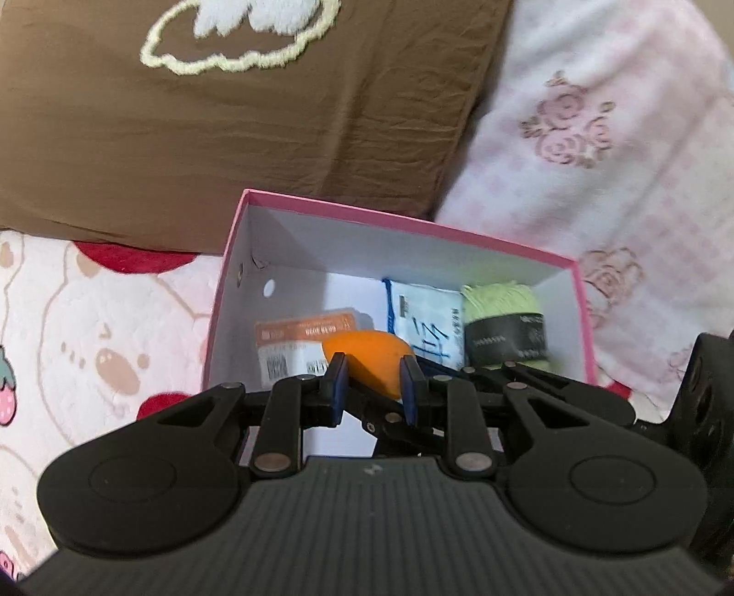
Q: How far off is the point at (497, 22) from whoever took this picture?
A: The point at (497, 22) sits about 184 millimetres away.
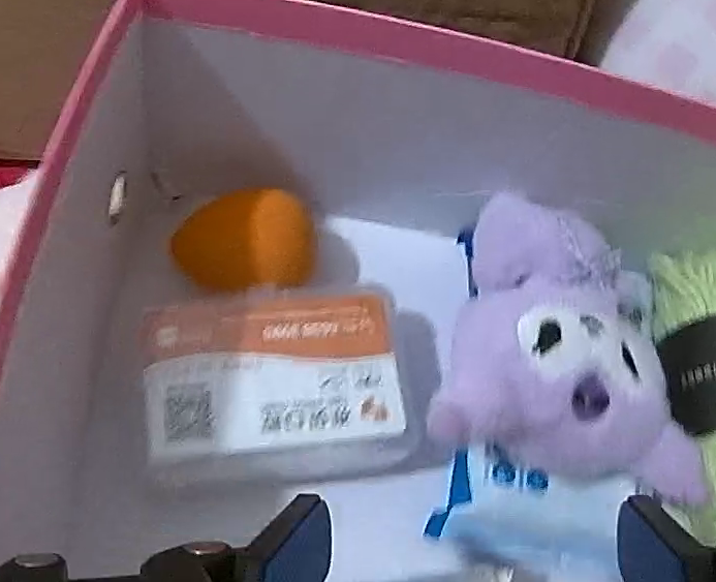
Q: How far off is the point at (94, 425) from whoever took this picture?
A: The point at (94, 425) sits about 248 millimetres away.
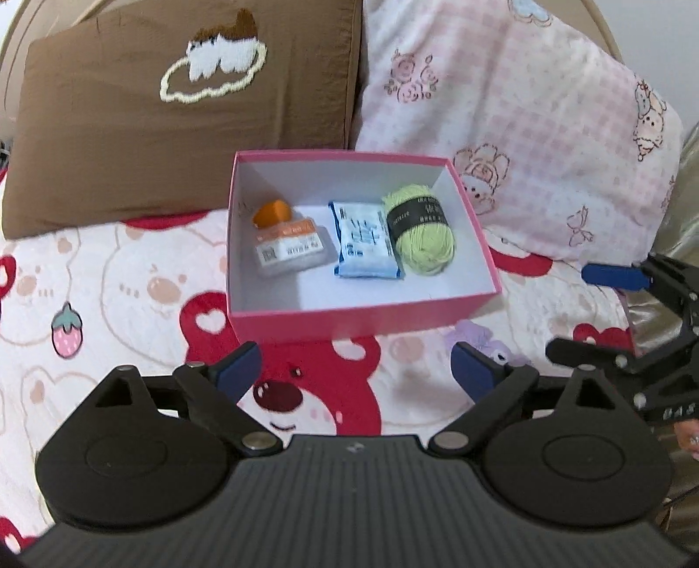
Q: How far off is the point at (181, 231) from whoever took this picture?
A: The point at (181, 231) sits about 406 millimetres away.
